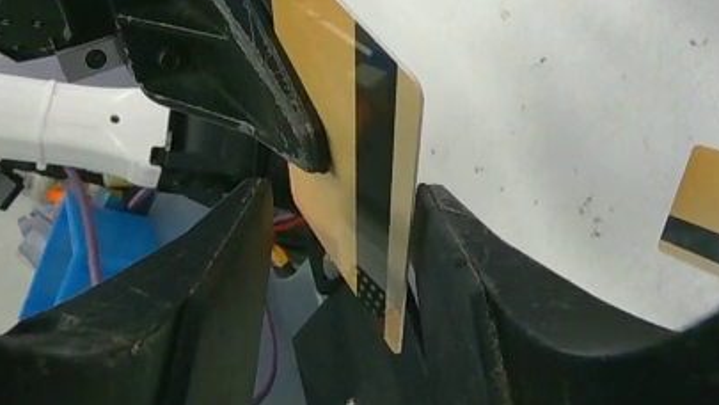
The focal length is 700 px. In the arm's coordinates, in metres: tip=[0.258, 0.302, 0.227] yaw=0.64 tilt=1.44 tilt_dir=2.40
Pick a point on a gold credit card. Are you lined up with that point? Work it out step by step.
Gold credit card: pixel (355, 205)
Going straight down, the gripper lands at: (343, 198)
Error right in the picture ≈ 0.002 m
Error up in the picture ≈ -0.002 m
Picture right, in the arm's axes = (cos(yaw), sin(yaw)) = (cos(0.64), sin(0.64)) = (0.802, 0.597)
Picture up, in the arm's axes = (-sin(yaw), cos(yaw)) = (-0.597, 0.802)
Move = error right · picture right + error up · picture up = 0.002 · (0.802, 0.597) + (-0.002) · (-0.597, 0.802) = (0.003, 0.000) m
Goal = tip + move = (0.258, 0.302) + (0.003, 0.000) = (0.261, 0.302) m
Length of the move = √(0.003² + 0.000²) = 0.003 m
Lined up (within 0.02 m)? 0.003 < 0.02, so yes
